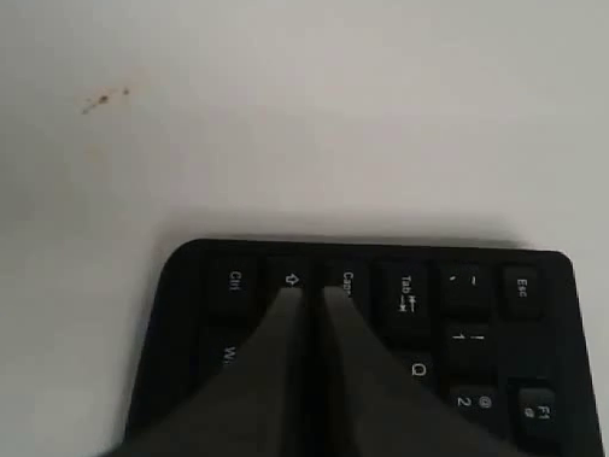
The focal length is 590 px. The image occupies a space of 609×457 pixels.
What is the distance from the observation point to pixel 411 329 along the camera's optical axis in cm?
19.1

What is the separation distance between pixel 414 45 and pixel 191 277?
0.14 meters

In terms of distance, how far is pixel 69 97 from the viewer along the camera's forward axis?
9.56 inches

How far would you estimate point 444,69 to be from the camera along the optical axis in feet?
0.83

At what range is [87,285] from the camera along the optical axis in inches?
8.38

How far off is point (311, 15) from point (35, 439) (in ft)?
0.65

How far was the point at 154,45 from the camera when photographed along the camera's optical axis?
0.25 m

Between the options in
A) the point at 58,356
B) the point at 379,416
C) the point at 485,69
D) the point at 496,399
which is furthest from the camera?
the point at 485,69

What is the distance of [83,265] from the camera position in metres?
0.22

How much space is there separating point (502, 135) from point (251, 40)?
11.4 cm

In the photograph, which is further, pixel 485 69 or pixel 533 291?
pixel 485 69

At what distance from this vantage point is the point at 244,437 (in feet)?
0.21

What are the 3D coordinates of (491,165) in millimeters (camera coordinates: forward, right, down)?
(235, 74, -25)

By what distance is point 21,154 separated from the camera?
0.23m

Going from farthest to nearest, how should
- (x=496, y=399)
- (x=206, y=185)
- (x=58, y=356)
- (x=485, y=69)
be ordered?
1. (x=485, y=69)
2. (x=206, y=185)
3. (x=58, y=356)
4. (x=496, y=399)

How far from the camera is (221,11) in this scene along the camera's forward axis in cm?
26.1

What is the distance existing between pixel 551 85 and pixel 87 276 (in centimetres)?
20.1

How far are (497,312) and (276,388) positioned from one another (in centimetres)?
13.4

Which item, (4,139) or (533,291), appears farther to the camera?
(4,139)

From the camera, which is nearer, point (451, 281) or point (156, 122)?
point (451, 281)

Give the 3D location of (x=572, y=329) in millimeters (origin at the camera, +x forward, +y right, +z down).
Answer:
(195, 86, 32)

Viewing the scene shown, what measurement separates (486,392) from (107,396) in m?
0.12

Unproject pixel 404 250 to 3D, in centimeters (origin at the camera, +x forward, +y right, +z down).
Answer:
(20.5, 3.4, 0.7)
